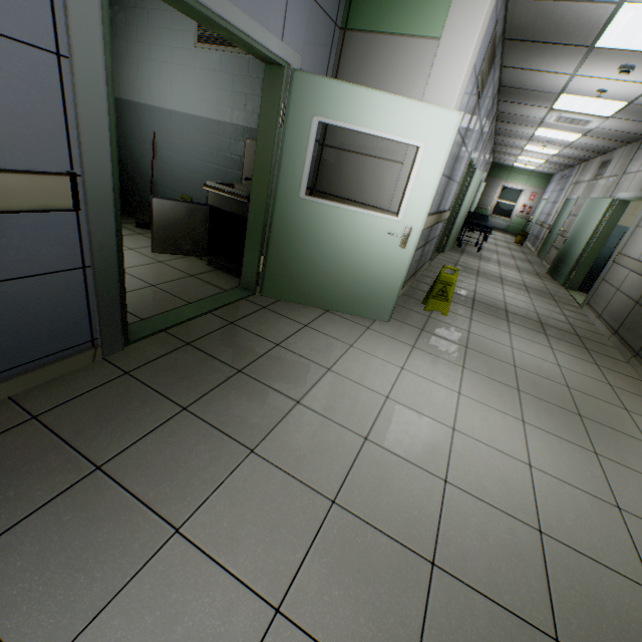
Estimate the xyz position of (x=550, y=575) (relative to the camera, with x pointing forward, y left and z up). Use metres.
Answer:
(1.50, -1.07, -1.19)

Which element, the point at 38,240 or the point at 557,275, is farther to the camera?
the point at 557,275

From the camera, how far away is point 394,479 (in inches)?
70.1

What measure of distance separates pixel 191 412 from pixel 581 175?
14057 mm

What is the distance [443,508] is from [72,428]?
1961 millimetres

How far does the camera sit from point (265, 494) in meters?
1.55

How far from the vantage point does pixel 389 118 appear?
274 cm

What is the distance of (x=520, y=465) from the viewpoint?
82.2 inches

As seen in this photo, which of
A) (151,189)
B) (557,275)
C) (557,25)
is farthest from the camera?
(557,275)

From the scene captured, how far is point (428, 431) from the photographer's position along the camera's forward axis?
7.18 feet

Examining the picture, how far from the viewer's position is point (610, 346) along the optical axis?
15.2 feet

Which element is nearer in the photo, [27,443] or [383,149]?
[27,443]

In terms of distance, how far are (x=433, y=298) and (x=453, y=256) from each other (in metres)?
4.76

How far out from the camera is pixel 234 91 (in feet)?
12.2

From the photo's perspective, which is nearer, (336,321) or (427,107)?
(427,107)

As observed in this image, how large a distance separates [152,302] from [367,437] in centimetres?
223

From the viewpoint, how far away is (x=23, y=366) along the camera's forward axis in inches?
68.7

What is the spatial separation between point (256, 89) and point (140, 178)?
2.35m

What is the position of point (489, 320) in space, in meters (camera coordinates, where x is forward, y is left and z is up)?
(4.48, -2.35, 0.01)

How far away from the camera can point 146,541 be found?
1271mm

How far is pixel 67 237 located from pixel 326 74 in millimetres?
2859

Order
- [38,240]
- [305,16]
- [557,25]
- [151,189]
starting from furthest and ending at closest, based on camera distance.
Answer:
1. [151,189]
2. [557,25]
3. [305,16]
4. [38,240]

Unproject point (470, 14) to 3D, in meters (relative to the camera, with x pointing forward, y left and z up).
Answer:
(2.64, -1.23, 2.52)
